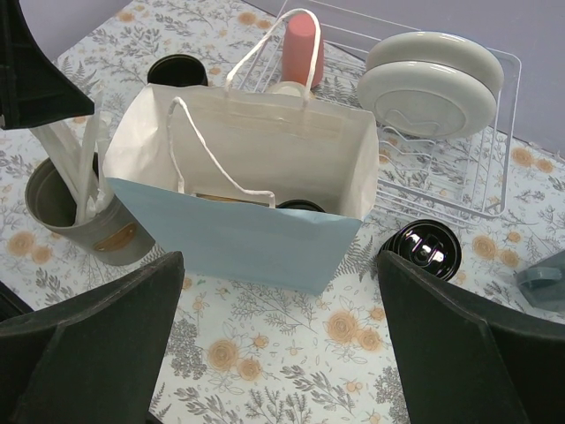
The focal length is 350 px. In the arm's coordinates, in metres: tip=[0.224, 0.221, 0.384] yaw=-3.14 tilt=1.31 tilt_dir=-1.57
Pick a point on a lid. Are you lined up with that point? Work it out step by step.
Lid: pixel (425, 242)
Where the gripper would land if it went straight down: (279, 341)
Offset right in the image ≈ 0.197 m
Offset up in the image ≈ 0.122 m
Image right, in the arm's axes = (cos(yaw), sin(yaw)) = (cos(-3.14), sin(-3.14)) = (-1.000, -0.002)
Image up, in the arm's axes = (-sin(yaw), cos(yaw)) = (0.002, -1.000)
Move = offset right × image right + offset up × image up = 0.197 × (-1.000, -0.002) + 0.122 × (0.002, -1.000) = (-0.197, -0.122) m
New position = tip + move = (0.224, 0.221) + (-0.197, -0.122) = (0.027, 0.099) m
Length of the move = √((-0.197)² + (-0.122)²) = 0.232 m
Lined up (within 0.02 m)? 0.232 ≥ 0.02, so no
